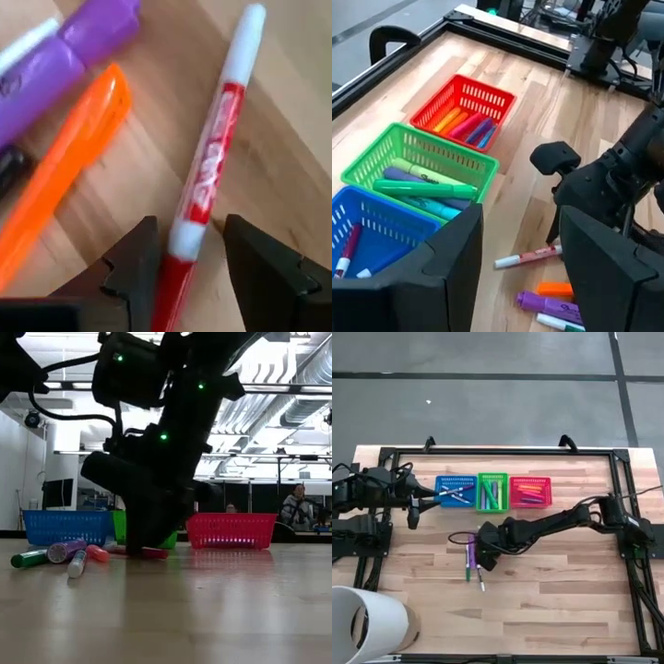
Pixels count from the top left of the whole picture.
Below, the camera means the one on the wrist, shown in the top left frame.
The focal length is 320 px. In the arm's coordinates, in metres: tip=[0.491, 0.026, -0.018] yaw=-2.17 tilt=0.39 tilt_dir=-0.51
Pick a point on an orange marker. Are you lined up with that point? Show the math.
Orange marker: at (56, 175)
Spot straight below the gripper: (194, 228)
Error right in the picture ≈ -0.043 m
Error up in the picture ≈ 0.018 m
Picture right, in the arm's axes = (cos(yaw), sin(yaw)) = (cos(-2.17), sin(-2.17)) = (-0.564, -0.826)
Picture up, in the arm's axes = (-sin(yaw), cos(yaw)) = (0.826, -0.564)
Move = error right × picture right + error up × picture up = -0.043 × (-0.564, -0.826) + 0.018 × (0.826, -0.564) = (0.039, 0.025) m
New position = tip + move = (0.491, 0.026) + (0.039, 0.025) = (0.530, 0.051) m
Distance to move = √(0.039² + 0.025²) = 0.046 m
Lined up (within 0.02 m)? 0.046 ≥ 0.02, so no
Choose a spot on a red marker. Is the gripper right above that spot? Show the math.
Red marker: at (202, 185)
Spot straight below the gripper: (194, 228)
Error right in the picture ≈ 0.002 m
Error up in the picture ≈ 0.015 m
Picture right, in the arm's axes = (cos(yaw), sin(yaw)) = (cos(-2.17), sin(-2.17)) = (-0.564, -0.826)
Picture up, in the arm's axes = (-sin(yaw), cos(yaw)) = (0.826, -0.564)
Move = error right × picture right + error up × picture up = 0.002 × (-0.564, -0.826) + 0.015 × (0.826, -0.564) = (0.011, -0.010) m
New position = tip + move = (0.491, 0.026) + (0.011, -0.010) = (0.502, 0.016) m
Distance to move = √(0.011² + (-0.010)²) = 0.015 m
Lined up (within 0.02 m)? 0.015 < 0.02, so yes
